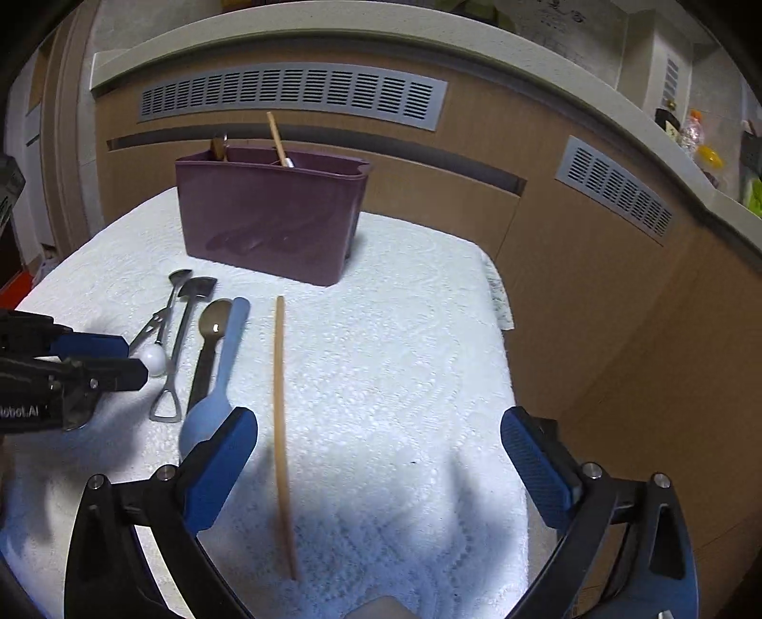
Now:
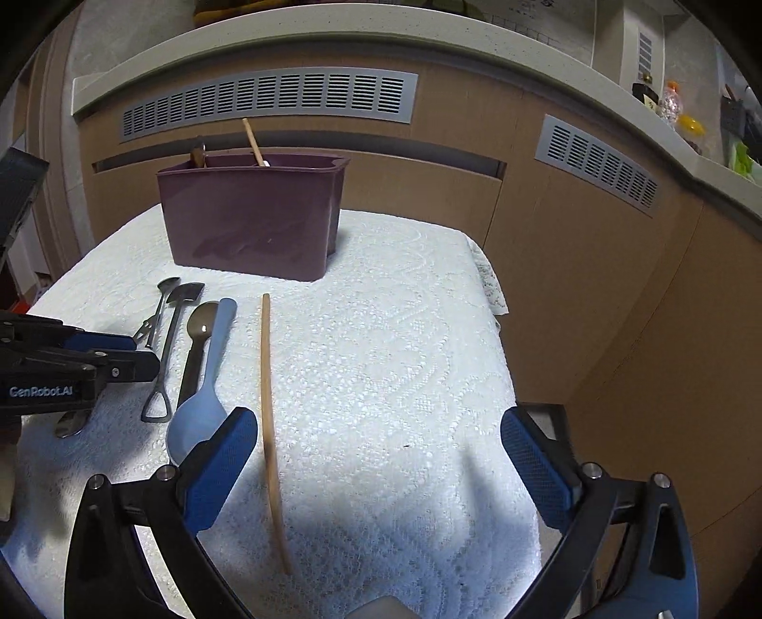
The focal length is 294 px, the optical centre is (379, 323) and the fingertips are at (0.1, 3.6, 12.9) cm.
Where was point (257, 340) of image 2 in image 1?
[271, 345]
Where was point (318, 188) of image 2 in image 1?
[341, 194]
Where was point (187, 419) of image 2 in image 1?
[197, 421]
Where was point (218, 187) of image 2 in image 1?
[236, 181]
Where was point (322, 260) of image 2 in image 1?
[339, 266]
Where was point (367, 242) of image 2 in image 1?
[383, 249]
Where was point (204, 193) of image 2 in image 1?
[221, 185]
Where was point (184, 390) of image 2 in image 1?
[194, 391]
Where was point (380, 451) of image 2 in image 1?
[388, 465]
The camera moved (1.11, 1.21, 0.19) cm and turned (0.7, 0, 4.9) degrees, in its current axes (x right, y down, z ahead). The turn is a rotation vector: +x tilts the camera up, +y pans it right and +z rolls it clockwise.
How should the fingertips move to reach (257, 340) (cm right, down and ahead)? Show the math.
In image 1: (271, 345)
Lens distortion: small
Corrected for the turn = (271, 345) rotated by (-0.7, 0, -4.9) degrees = (273, 358)
Shift in y = 358 - 340 = 18 px
Pixels from centre = 358 - 323 = 35 px
Depth = (focal length * move down - pixels from centre * move ahead) / shift = (294 * 1.21 - 35 * 0.19) / 18 = (355.74 - 6.65) / 18 = 349.09 / 18 = 19.4 cm
Right of the camera ≈ -8.5 cm
Down from the camera ≈ 1.2 cm
From the fingertips = (right, down, depth) - fingertips = (-8.5, 1.2, 19.4) - (0.1, 3.6, 12.9) = (-8.6, -2.4, 6.5) cm
Between the fingers? no
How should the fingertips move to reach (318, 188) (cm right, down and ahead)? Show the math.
In image 1: (341, 194)
Lens distortion: too large to triangulate
Depth ≈ 20.5 cm
Right of the camera ≈ -4.7 cm
Down from the camera ≈ -10.3 cm
From the fingertips = (right, down, depth) - fingertips = (-4.7, -10.3, 20.5) - (0.1, 3.6, 12.9) = (-4.8, -13.9, 7.6) cm
Between the fingers? no
